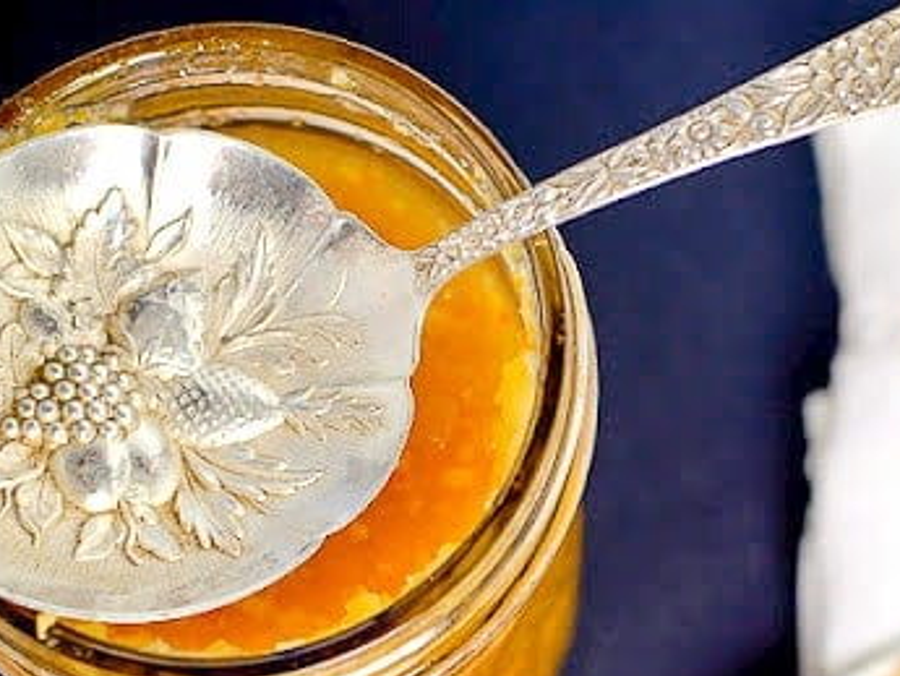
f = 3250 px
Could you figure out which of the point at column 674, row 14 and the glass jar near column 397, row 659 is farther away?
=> In this photo, of the point at column 674, row 14 and the glass jar near column 397, row 659, the more distant one is the point at column 674, row 14.
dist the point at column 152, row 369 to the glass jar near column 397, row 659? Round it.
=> The distance separating the point at column 152, row 369 and the glass jar near column 397, row 659 is roughly 4cm.
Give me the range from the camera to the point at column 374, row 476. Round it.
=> The camera sees the point at column 374, row 476 at a depth of 32cm.
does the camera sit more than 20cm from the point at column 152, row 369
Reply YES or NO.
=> YES
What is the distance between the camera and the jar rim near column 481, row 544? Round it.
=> The distance between the lens and the jar rim near column 481, row 544 is 32cm.
